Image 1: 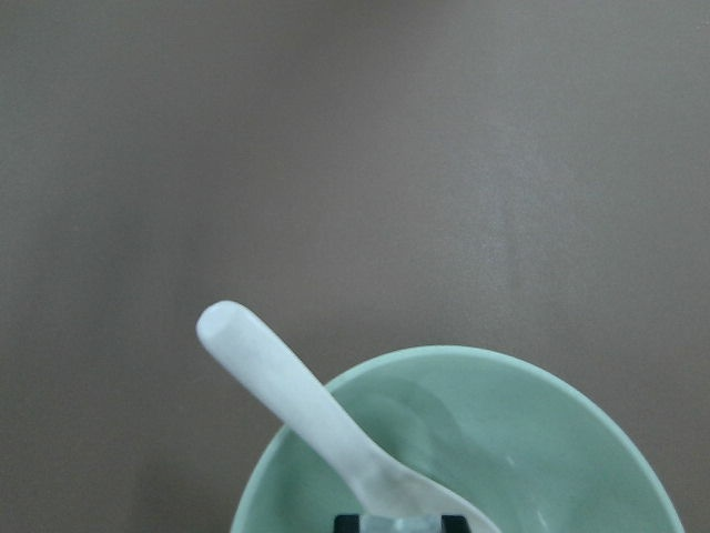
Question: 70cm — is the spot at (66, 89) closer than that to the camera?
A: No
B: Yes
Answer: B

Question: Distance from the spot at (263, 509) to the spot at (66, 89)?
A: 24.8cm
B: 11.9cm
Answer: A

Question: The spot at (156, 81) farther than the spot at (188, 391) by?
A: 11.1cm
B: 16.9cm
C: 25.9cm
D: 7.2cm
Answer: D

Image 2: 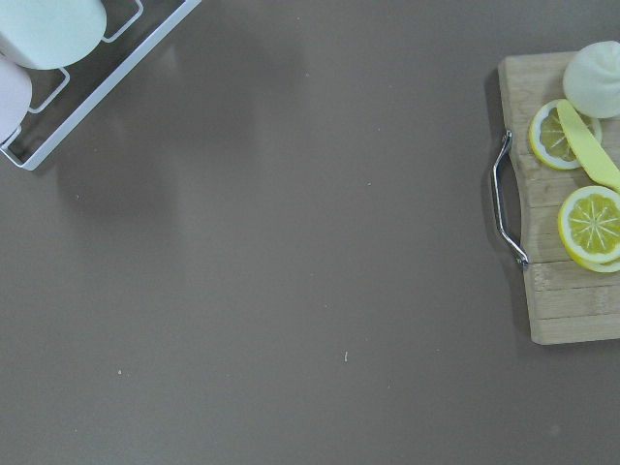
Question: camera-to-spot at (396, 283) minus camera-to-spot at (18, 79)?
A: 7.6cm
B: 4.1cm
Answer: A

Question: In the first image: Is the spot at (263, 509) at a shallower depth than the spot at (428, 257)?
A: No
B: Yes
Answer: B

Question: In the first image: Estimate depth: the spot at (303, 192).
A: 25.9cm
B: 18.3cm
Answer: A

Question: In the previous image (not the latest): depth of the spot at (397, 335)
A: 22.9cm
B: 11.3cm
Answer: A

